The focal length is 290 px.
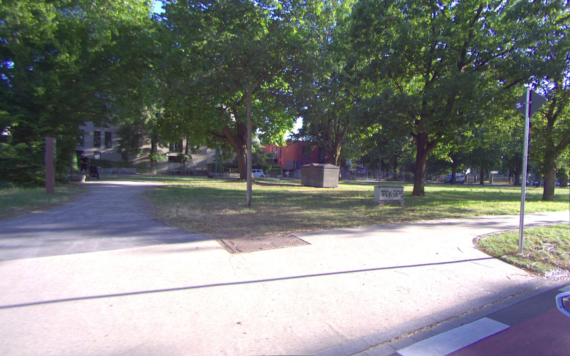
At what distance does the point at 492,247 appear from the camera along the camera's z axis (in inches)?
234

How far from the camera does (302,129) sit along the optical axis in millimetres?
39345

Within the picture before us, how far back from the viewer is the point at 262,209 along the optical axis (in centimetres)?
821

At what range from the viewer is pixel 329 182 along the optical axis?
2103 cm

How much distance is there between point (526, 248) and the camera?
5958 mm

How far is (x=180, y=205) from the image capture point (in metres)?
8.38

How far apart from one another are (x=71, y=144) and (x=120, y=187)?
18.6 ft

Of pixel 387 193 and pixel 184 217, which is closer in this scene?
pixel 184 217

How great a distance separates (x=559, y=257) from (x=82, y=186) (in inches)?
566

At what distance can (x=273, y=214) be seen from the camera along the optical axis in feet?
25.5

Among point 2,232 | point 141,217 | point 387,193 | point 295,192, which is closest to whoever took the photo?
point 2,232

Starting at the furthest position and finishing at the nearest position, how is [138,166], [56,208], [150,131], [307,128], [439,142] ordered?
[138,166]
[150,131]
[307,128]
[439,142]
[56,208]

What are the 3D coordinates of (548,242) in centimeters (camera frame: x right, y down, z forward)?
(588, 135, 658)

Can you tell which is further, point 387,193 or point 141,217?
point 387,193

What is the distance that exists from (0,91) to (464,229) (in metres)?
19.3

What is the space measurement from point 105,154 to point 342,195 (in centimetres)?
4244

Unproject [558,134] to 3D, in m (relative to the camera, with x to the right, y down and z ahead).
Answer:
(16.17, -2.62, 17.43)

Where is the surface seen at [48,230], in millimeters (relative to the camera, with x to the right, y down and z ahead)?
(-4445, 904, 5446)

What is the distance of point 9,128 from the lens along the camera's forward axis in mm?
12538

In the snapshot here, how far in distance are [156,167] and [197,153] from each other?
299 inches

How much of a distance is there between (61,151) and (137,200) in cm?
1024

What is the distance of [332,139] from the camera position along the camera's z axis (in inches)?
1390

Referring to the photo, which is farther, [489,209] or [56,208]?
[489,209]
